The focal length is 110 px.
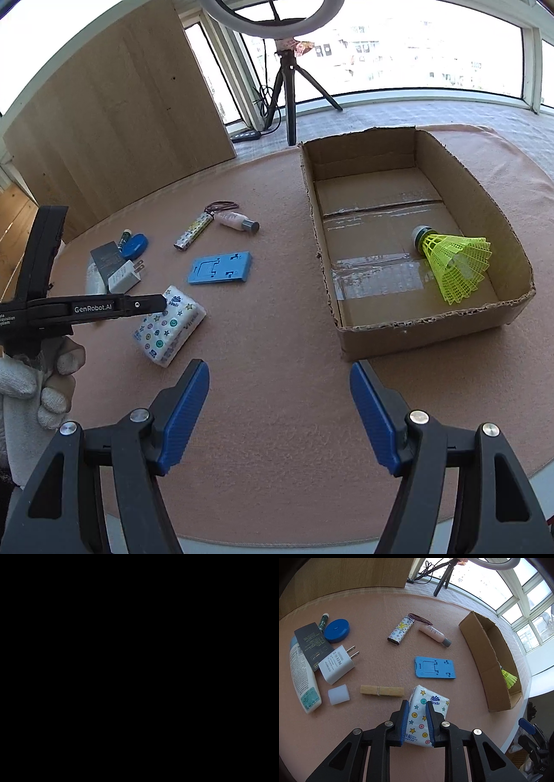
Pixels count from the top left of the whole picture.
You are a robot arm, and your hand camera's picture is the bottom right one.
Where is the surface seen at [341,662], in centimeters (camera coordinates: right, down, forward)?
(-9.9, -1.7, 11.1)

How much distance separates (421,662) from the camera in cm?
17.5

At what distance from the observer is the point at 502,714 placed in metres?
0.230

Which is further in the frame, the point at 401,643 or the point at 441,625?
the point at 441,625

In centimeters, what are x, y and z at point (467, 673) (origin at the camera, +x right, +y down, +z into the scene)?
(11.0, -0.5, 21.4)

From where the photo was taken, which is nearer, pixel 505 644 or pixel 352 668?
pixel 352 668

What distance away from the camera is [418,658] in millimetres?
175

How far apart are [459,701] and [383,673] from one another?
0.465 ft

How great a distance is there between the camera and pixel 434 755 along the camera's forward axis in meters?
0.133

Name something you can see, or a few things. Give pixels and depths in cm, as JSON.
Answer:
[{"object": "pink felt-like mat", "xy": [375, 667], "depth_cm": 14.9}]

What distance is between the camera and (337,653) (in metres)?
0.112

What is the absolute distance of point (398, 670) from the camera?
16.1cm

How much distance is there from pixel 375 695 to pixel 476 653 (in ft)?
0.776

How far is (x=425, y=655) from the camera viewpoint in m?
0.188

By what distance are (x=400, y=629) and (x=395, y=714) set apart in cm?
14.4

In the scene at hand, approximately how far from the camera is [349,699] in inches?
4.59

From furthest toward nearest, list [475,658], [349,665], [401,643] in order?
1. [475,658]
2. [401,643]
3. [349,665]

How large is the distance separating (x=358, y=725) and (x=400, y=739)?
8.6cm
